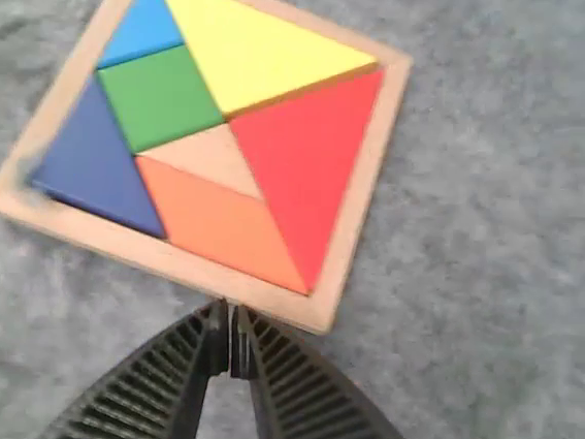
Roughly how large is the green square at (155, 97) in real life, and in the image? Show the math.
Physical size: about 3.5 cm
Edge pixels: (115, 112), (204, 81)
Size in the image = sqrt((204 - 115)^2 + (112 - 81)^2) = 94 px
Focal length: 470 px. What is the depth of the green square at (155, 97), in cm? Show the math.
Depth = focal length * physical size / size in the image = 470 * 3.5 / 94 = 17.5 cm
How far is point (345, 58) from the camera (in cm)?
19.0
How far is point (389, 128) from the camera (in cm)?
18.6
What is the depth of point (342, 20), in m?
0.203
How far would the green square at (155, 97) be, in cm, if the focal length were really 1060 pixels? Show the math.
Depth = focal length * physical size / size in the image = 1060 * 3.5 / 94 = 39.5 cm
